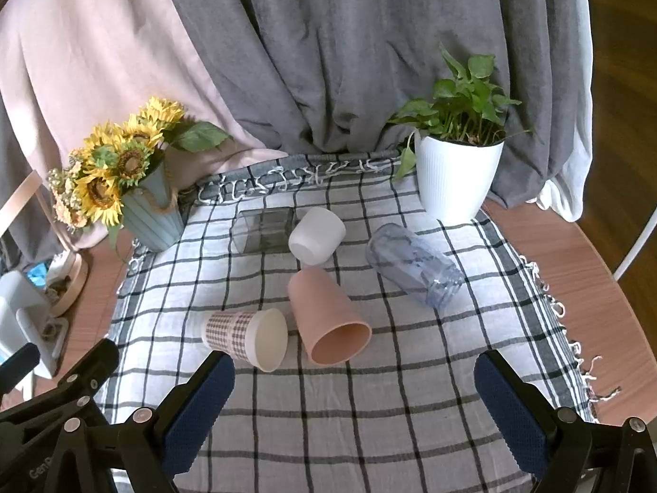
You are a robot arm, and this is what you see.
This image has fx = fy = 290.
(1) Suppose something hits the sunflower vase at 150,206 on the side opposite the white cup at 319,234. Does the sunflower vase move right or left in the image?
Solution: Right.
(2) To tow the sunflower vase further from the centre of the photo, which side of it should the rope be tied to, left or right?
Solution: Left.
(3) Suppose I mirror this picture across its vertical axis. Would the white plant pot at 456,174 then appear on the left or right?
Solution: Left.
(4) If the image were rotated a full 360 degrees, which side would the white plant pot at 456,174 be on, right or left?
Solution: Right.
